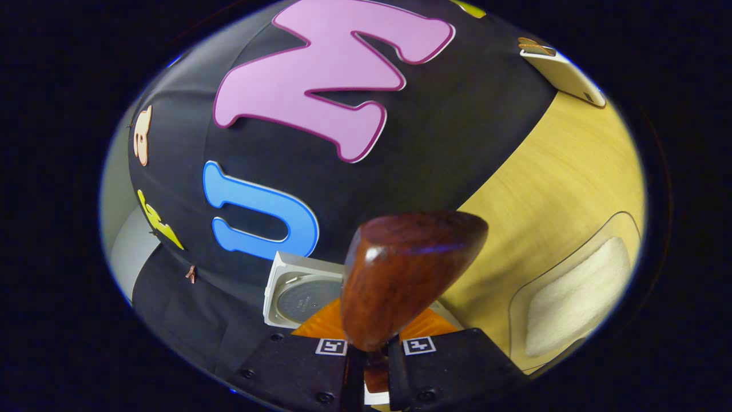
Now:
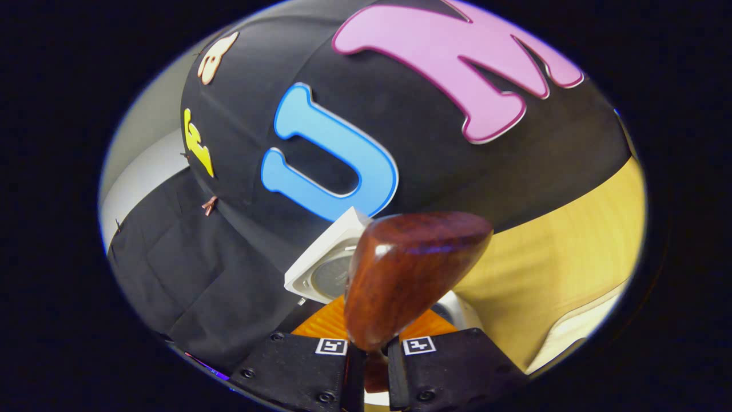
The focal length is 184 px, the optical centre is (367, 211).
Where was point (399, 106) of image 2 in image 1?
[282, 158]
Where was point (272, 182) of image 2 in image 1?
[227, 243]
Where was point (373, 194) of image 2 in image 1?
[303, 233]
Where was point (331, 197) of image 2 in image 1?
[274, 243]
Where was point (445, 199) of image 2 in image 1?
[364, 216]
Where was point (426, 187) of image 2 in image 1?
[340, 212]
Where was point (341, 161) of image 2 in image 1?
[267, 215]
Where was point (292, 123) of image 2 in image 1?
[219, 195]
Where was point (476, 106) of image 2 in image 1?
[339, 131]
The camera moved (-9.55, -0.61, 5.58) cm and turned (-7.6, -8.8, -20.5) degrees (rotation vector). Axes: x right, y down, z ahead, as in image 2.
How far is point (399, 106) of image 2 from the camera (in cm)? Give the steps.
Match in image 1: (282, 158)
Lens distortion: too large to triangulate
Depth by eye ≈ 21.7 cm
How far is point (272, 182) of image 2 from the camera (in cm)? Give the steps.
Match in image 1: (227, 243)
Lens distortion: too large to triangulate
Depth by eye ≈ 40.5 cm
